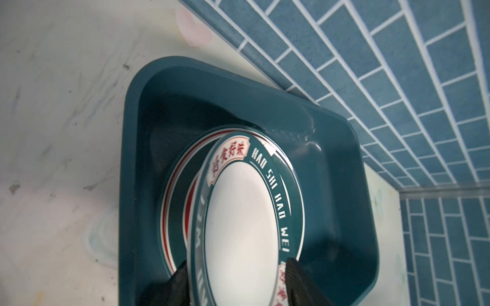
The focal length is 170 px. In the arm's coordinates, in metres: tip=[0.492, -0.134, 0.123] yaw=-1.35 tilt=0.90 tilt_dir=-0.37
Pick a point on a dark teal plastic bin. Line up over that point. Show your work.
Dark teal plastic bin: at (331, 185)
Spot straight below the gripper: (176, 241)
Gap right in the picture ≈ 0.283 m
Gap up in the picture ≈ 0.072 m
Picture right, in the arm's axes = (cos(yaw), sin(yaw)) = (cos(-1.35), sin(-1.35)) = (0.219, -0.976)
Picture up, in the arm's axes = (-sin(yaw), cos(yaw)) = (0.976, 0.219)
Move = gap right · picture right + gap up · picture up = 0.283 · (0.219, -0.976) + 0.072 · (0.976, 0.219) = (0.132, -0.260) m
Goal = tip + move = (0.492, -0.134) + (0.132, -0.260) = (0.624, -0.394) m
Distance to move = √(0.132² + (-0.260)²) = 0.292 m
Lined up before moving (within 0.02 m)? 0.292 ≥ 0.02, so no
